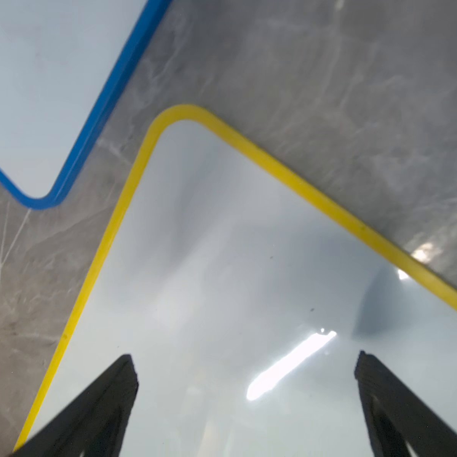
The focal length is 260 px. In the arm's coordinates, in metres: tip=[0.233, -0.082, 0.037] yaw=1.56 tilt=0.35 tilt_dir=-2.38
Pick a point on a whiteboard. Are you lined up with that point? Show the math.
Whiteboard: pixel (238, 275)
Where the gripper would land: (264, 324)
Offset right in the image ≈ -0.013 m
Offset up in the image ≈ 0.023 m
Image right, in the arm's axes = (cos(yaw), sin(yaw)) = (cos(1.56), sin(1.56)) = (0.011, 1.000)
Image up, in the arm's axes = (-sin(yaw), cos(yaw)) = (-1.000, 0.011)
Move = offset right × image right + offset up × image up = -0.013 × (0.011, 1.000) + 0.023 × (-1.000, 0.011) = (-0.023, -0.013) m
New position = tip + move = (0.233, -0.082) + (-0.023, -0.013) = (0.210, -0.095) m
Distance to move = √((-0.023)² + (-0.013)²) = 0.026 m
Lined up (within 0.02 m)? 0.026 ≥ 0.02, so no
